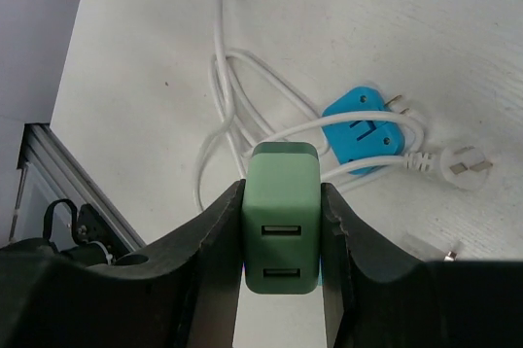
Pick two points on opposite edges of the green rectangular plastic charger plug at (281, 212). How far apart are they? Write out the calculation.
Real size ≈ 5.4 cm
Edges: (281, 143), (281, 293)
Size in pixels = 293 − 143 = 150 px
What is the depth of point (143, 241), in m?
0.519
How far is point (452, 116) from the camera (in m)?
0.289
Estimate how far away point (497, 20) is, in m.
0.269
